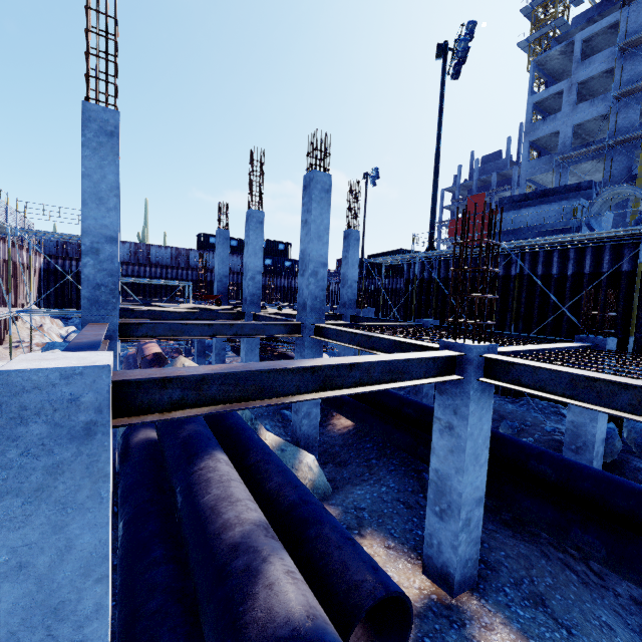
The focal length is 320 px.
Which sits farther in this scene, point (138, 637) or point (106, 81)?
point (106, 81)

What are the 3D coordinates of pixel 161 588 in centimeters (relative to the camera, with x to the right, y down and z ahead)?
(-178, 298, 358)

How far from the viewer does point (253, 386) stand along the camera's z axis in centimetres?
320

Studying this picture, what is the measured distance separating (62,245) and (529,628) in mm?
40094

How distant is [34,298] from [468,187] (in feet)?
251

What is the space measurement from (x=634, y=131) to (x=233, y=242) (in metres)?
43.0

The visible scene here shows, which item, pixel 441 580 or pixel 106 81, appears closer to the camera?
pixel 441 580

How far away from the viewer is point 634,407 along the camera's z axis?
3391 mm

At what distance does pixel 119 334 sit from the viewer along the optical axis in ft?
22.4

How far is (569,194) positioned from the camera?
15.1 meters

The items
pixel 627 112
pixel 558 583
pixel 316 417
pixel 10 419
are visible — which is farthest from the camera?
pixel 627 112

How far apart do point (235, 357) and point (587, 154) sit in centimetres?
3739

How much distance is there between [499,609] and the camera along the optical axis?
4773 millimetres

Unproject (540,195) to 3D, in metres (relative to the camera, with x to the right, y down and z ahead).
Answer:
(11.05, -6.35, 16.19)

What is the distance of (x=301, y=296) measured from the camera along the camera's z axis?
359 inches

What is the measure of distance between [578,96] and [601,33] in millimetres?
5031

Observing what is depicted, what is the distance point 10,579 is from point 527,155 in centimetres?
4579

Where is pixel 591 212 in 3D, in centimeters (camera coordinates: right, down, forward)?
(982, -395, 1166)

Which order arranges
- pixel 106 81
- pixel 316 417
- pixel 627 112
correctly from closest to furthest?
pixel 106 81, pixel 316 417, pixel 627 112

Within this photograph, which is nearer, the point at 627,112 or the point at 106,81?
the point at 106,81

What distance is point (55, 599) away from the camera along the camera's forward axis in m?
2.27

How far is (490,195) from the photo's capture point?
6378 centimetres

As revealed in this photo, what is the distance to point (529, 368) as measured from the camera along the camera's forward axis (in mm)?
4270
